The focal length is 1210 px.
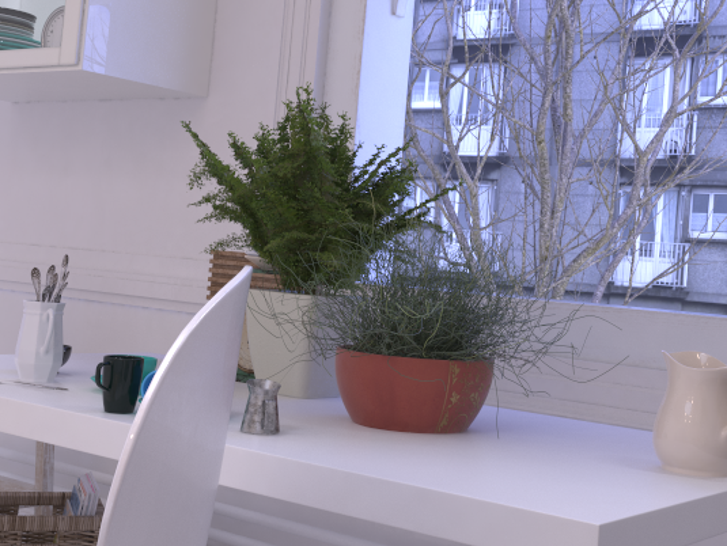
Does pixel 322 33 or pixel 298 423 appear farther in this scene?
pixel 322 33

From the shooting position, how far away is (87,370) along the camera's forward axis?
225 centimetres

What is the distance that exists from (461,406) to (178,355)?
0.82m

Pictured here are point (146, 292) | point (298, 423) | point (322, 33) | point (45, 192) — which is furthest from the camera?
point (45, 192)

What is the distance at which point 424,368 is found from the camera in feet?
5.56

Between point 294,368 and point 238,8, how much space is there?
1.27 metres

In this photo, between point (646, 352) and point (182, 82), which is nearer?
point (646, 352)

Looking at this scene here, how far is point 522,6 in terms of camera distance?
6.40 m

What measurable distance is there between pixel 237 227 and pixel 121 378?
1.28 metres

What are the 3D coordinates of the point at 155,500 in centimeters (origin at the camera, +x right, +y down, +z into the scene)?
(-16, 18, 98)

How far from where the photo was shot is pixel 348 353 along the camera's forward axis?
1.75m

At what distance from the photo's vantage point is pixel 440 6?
6.75 meters

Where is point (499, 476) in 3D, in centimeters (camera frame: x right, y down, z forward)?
(16, 24, 142)

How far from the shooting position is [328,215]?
201 centimetres

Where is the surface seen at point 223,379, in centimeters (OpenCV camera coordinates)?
(-12, 9, 107)

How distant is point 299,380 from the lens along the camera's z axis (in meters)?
2.03

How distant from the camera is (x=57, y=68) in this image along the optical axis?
9.18ft

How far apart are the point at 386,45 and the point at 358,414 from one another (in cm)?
132

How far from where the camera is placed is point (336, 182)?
2082 mm

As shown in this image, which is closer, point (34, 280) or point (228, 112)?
point (34, 280)

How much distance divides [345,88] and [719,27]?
11.3ft

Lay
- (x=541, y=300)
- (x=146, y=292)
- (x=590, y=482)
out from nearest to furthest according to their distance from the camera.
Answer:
(x=590, y=482) → (x=541, y=300) → (x=146, y=292)

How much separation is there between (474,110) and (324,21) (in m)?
3.82
